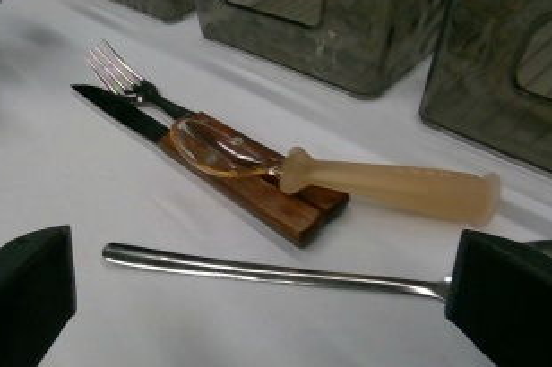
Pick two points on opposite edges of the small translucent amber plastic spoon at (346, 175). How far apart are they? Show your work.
Actual span: about 13.5 cm
Edges: (174, 143), (496, 203)
Apparent span = sqrt((496 - 174)^2 + (203 - 143)^2) = 328 px
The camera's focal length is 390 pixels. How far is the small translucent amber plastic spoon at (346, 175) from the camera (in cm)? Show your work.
Depth = focal length * actual span / apparent span = 390 * 13.5 / 328 = 16.1 cm
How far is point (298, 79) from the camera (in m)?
0.23
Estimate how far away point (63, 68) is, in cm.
29.3
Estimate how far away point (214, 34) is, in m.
0.28
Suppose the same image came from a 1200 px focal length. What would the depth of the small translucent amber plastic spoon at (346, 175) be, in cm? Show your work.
Depth = focal length * actual span / apparent span = 1200 * 13.5 / 328 = 49.4 cm
